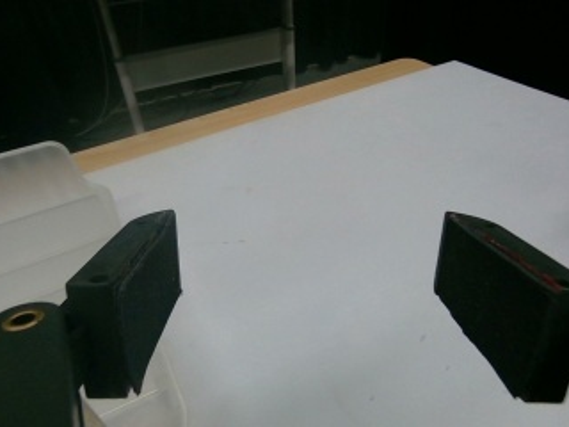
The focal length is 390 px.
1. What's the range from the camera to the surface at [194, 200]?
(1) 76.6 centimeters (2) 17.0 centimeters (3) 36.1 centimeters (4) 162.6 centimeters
3
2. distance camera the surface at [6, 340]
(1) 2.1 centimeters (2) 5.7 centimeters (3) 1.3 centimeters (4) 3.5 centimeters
2
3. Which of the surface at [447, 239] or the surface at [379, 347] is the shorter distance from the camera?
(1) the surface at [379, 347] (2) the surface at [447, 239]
2
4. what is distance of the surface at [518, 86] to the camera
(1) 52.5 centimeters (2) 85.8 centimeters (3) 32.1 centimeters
1
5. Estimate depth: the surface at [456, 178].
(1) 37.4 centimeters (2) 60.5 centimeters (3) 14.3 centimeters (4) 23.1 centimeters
1
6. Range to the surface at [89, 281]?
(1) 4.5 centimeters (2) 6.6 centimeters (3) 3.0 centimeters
2
